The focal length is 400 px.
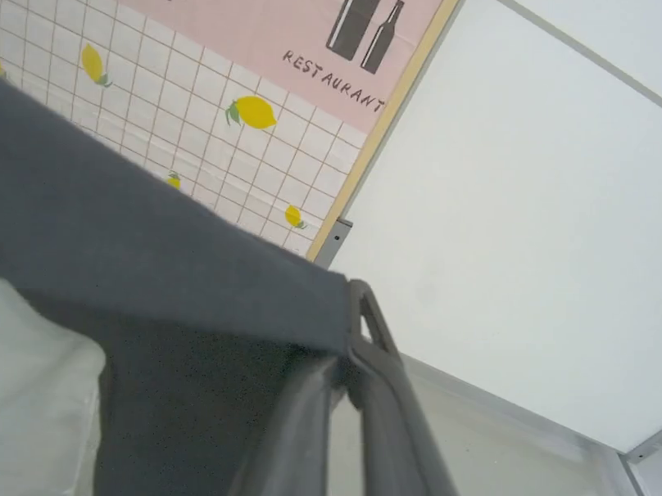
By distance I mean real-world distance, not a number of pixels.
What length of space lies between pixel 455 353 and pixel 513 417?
32.0 centimetres

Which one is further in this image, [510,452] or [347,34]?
[510,452]

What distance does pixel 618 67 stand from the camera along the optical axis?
26.19 inches

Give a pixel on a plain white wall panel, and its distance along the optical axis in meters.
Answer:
[544, 207], 0.855 meters

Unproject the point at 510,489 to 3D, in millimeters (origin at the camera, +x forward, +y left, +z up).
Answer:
(1006, -460, -619)

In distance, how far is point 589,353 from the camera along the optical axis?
1.030 m

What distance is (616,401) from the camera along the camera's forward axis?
3.595 feet

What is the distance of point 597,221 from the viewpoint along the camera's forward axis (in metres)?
0.852

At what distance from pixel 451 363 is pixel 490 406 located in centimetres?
21.0

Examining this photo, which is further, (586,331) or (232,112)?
(586,331)

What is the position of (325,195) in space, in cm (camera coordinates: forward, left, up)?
(74.1, 0.9, 9.7)

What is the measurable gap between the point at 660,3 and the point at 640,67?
0.095 metres

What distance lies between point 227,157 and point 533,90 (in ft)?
1.862

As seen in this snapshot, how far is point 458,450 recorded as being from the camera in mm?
1040

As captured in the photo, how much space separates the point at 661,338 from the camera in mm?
980

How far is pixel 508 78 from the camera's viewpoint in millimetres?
722

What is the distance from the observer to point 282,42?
0.631 m
